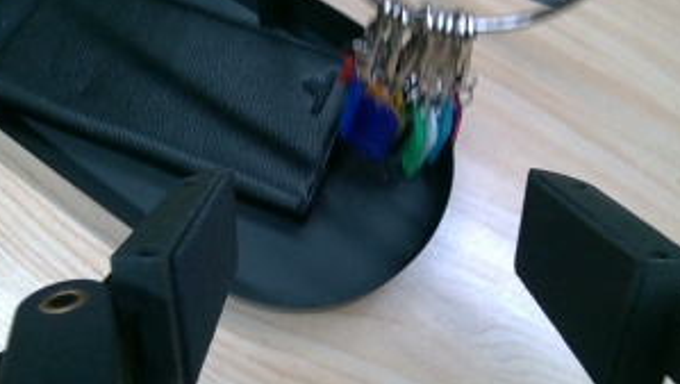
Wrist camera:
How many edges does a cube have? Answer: A cube has twelve edges.
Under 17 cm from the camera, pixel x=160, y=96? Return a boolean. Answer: false
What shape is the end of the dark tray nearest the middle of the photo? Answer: The end of the tray is rounded in a smooth curve.
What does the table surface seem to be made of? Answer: Light-coloured wood.
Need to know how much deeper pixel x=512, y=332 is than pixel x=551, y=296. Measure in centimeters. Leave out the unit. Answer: 15.7
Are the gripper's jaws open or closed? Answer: They are open.
